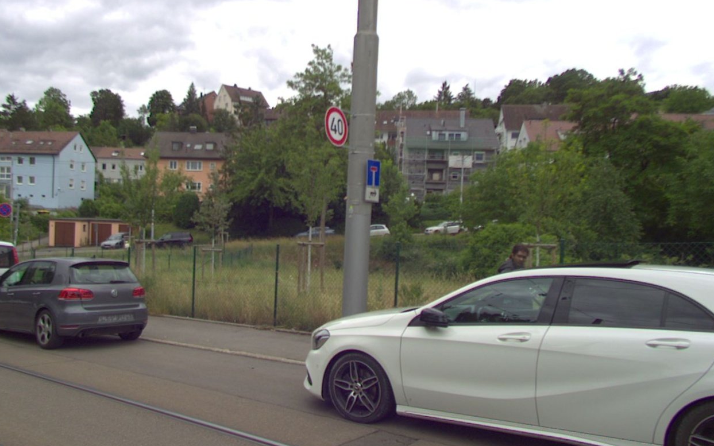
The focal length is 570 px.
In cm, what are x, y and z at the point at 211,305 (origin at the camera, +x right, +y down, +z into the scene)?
(-317, 173, 1213)

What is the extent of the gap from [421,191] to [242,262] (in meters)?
45.2

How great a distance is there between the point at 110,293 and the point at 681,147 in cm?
4454

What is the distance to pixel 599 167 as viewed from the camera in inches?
1588

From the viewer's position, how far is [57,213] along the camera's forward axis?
7422 centimetres

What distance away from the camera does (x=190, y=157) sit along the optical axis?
76.2 m

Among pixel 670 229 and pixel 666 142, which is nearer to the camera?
pixel 666 142

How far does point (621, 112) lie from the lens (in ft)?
152

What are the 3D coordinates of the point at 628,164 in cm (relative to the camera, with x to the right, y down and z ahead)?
(2103, -446, 4883)

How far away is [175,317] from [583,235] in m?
29.8

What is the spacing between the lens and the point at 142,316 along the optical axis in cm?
926

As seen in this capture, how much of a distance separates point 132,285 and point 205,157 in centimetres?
6969

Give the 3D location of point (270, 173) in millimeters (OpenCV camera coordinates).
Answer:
(-8408, -4614, 54324)

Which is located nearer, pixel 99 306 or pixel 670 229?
pixel 99 306

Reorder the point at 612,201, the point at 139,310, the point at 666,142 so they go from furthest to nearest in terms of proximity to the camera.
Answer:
the point at 666,142 → the point at 612,201 → the point at 139,310

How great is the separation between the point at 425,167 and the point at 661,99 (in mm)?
37831

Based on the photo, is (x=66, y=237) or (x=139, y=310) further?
(x=66, y=237)

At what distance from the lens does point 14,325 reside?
911cm

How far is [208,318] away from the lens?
12033 mm

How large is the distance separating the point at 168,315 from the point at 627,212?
3408 centimetres

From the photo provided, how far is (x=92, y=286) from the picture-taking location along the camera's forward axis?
28.4 ft

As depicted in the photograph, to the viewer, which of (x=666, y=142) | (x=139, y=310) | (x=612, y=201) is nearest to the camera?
(x=139, y=310)

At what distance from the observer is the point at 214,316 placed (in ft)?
39.3
